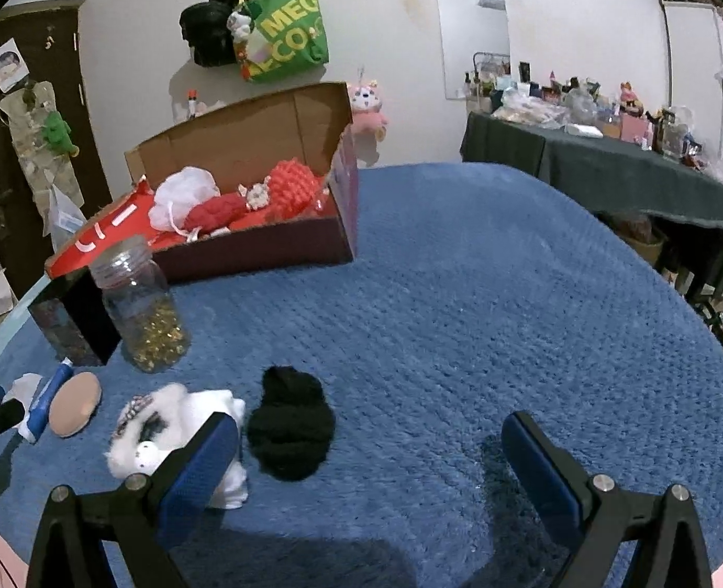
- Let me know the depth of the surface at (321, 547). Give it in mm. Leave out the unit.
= 85
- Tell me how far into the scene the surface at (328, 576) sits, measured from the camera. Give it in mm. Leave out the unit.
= 76
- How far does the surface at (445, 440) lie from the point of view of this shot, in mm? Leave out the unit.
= 116
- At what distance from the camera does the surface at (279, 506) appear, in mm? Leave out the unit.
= 100
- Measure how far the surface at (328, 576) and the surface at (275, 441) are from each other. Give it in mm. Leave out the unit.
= 54
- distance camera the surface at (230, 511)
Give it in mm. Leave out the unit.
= 98
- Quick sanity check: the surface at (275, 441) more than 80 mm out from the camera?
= yep
